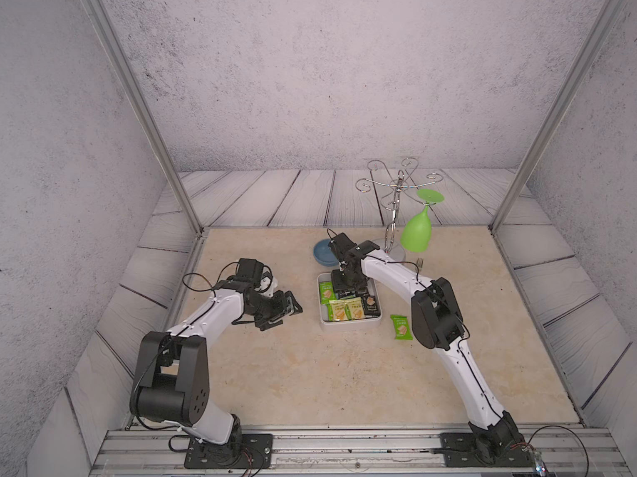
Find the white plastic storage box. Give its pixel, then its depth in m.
(373, 323), 0.955 m
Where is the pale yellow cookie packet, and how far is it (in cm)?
(354, 307), 97.1 cm
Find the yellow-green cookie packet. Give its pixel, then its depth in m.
(340, 313), 0.959 m
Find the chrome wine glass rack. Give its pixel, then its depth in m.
(396, 185), 0.905 m
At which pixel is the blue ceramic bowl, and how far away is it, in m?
(323, 253), 1.136 m
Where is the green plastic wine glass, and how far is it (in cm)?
(416, 237), 90.5 cm
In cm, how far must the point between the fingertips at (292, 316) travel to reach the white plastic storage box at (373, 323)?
24.9
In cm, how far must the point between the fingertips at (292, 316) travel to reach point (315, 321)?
10.4
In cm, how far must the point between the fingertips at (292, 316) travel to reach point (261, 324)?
10.8
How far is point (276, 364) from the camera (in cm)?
89.2
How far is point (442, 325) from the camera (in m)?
0.641
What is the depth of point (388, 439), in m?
0.771
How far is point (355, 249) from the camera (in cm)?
79.6
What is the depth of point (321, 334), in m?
0.950
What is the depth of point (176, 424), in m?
0.492
